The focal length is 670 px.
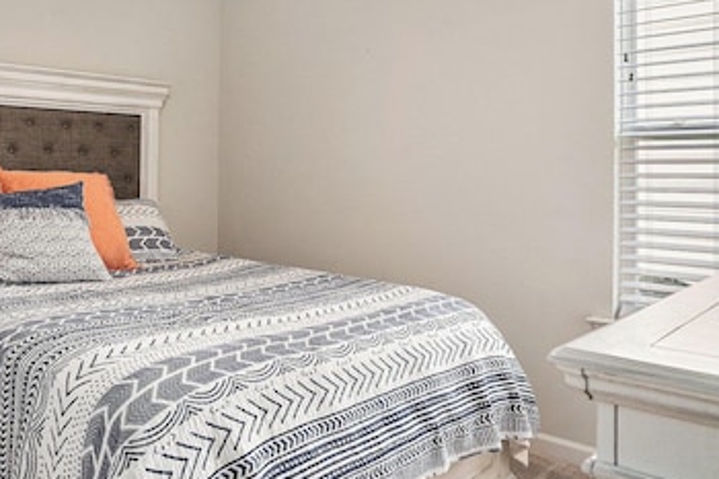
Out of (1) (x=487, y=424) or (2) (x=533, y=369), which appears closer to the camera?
(1) (x=487, y=424)

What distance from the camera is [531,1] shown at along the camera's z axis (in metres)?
2.89

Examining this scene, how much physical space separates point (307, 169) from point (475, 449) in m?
1.96

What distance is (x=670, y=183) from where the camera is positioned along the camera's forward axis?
275 centimetres

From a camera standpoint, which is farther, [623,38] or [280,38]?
[280,38]

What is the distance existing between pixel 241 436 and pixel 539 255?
1845mm

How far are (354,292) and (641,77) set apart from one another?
55.5 inches

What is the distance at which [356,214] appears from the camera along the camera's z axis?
3.53 m

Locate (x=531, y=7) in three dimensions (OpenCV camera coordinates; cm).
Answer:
(71, -99, 290)

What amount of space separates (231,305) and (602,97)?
169cm

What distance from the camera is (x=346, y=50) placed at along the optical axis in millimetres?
3477

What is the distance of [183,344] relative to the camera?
66.2 inches

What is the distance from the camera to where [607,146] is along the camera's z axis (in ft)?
9.13

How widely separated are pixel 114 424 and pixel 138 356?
0.71ft

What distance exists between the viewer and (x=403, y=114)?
330cm

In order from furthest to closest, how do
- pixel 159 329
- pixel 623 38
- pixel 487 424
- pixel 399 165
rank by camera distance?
pixel 399 165, pixel 623 38, pixel 487 424, pixel 159 329

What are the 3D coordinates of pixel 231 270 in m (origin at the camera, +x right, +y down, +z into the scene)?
(-0.56, 0.13, 2.84)

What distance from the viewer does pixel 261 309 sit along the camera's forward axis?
6.95ft

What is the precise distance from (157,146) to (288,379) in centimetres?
244

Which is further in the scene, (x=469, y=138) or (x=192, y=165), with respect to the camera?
(x=192, y=165)

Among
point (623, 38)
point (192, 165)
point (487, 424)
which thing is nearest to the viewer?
point (487, 424)

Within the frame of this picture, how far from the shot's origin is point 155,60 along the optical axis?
12.1ft

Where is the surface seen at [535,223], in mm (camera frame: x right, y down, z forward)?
(714, -81, 2976)
